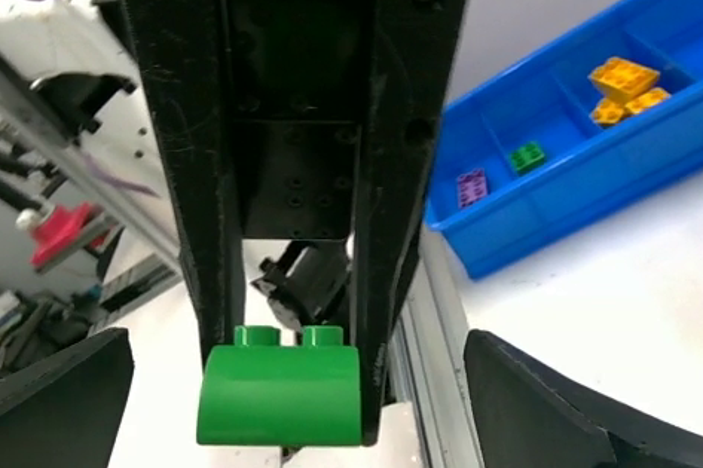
| viewer distance to the blue tray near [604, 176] | 50 cm |
| end effector lateral offset to the blue tray | 25 cm to the right |
